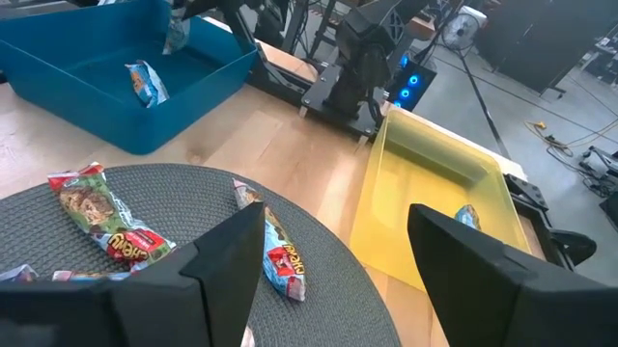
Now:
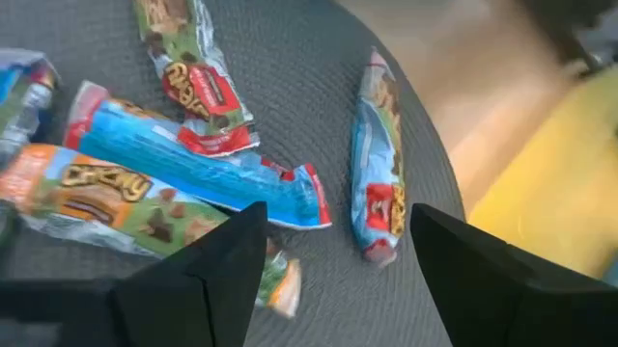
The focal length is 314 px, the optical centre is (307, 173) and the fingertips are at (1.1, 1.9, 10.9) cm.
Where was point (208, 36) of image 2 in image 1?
[128, 215]
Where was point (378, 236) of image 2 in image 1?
[288, 277]
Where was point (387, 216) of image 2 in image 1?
[290, 265]
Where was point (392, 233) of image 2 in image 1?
[297, 273]
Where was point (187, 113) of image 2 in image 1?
[131, 261]
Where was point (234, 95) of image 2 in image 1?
[158, 236]
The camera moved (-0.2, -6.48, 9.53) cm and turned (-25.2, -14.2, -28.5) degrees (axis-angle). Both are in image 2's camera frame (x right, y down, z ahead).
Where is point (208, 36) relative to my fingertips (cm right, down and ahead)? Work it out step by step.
Match in image 1: (128, 215)
Lens distortion: small
Without the rotation = (128, 215) rotated by (25.2, 14.2, 28.5) degrees = (243, 8)
Shift in x = 243 - 208 = 35 px
Pixels from centre = 243 - 307 = -64 px
Depth = (focal length * move right - pixels from centre * move ahead) / shift = (314 * (-0.2) - (-64) * 9.53) / 35 = (-62.8 - (-609.92)) / 35 = 547.12 / 35 = 15.6 cm
Right of the camera = (x - centre x) * depth / focal length = (208 - 307) * 15.6 / 314 = -4.9 cm
Down from the camera = (y - centre y) * depth / focal length = (36 - 173) * 15.6 / 314 = -6.8 cm
From the fingertips = (right, down, depth) - fingertips = (-4.9, -6.8, 15.6) - (1.1, 1.9, 10.9) = (-6.0, -8.7, 4.7) cm
Between the fingers? no
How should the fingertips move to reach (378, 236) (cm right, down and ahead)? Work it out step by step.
Match in image 1: (288, 277)
Lens distortion: small
Without the rotation = (288, 277) rotated by (25.2, 14.2, 28.5) degrees = (351, 138)
Shift in y = 138 - 236 = -98 px
Pixels from centre = 138 - 173 = -35 px
Depth = (focal length * move down - pixels from centre * move ahead) / shift = (314 * (-6.48) - (-35) * 9.53) / (-98) = (-2034.72 - (-333.55)) / (-98) = -1701.17 / (-98) = 17.4 cm
Right of the camera = (x - centre x) * depth / focal length = (378 - 307) * 17.4 / 314 = 3.9 cm
Down from the camera = (y - centre y) * depth / focal length = (236 - 173) * 17.4 / 314 = 3.5 cm
From the fingertips = (right, down, depth) - fingertips = (3.9, 3.5, 17.4) - (1.1, 1.9, 10.9) = (2.8, 1.6, 6.5) cm
Between the fingers? no
